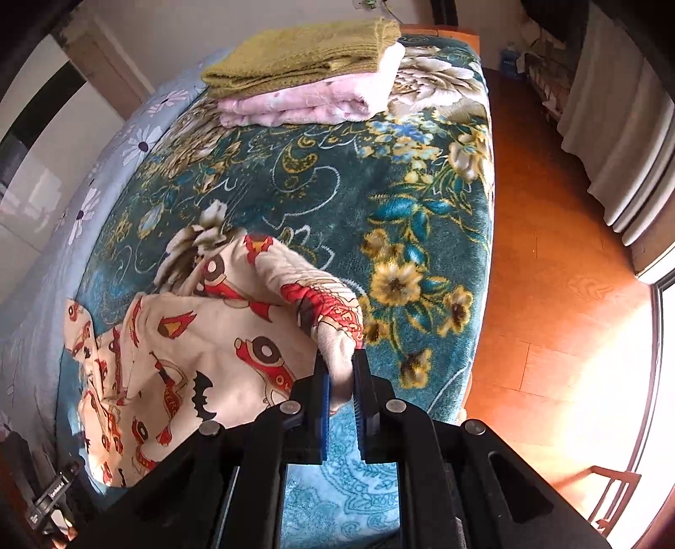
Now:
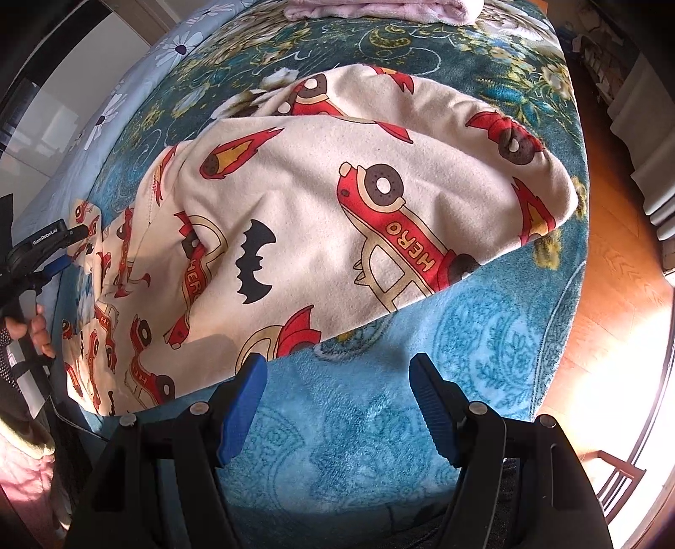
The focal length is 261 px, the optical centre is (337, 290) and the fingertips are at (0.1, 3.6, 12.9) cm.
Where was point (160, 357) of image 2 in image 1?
[155, 449]
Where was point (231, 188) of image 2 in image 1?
[179, 346]
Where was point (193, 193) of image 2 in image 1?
[157, 345]
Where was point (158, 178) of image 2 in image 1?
[132, 327]
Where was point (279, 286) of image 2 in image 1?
[221, 412]
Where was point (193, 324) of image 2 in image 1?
[173, 432]
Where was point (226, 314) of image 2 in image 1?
[193, 429]
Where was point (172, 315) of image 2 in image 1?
[161, 424]
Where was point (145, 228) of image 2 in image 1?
[131, 364]
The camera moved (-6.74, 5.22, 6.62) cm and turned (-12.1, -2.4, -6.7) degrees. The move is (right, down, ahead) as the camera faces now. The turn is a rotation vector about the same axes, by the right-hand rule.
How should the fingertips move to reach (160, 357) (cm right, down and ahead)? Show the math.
In image 1: (155, 449)
Lens distortion: too large to triangulate
Depth by eye ≈ 15.3 cm
Right of the camera ≈ -12.9 cm
Down from the camera ≈ 4.9 cm
Offset = (right, down, depth) − fingertips = (-12.9, 4.9, 15.3) − (0.1, 3.6, 12.9) = (-13.0, 1.3, 2.4) cm
Between the fingers? no
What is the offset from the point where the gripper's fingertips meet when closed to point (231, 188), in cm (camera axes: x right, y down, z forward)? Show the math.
In image 1: (179, 346)
Lens distortion: too large to triangulate
Depth by eye ≈ 13.5 cm
Right of the camera ≈ -6.2 cm
Down from the camera ≈ -6.0 cm
Offset = (right, down, depth) − fingertips = (-6.2, -6.0, 13.5) − (0.1, 3.6, 12.9) = (-6.3, -9.6, 0.6) cm
Between the fingers? no
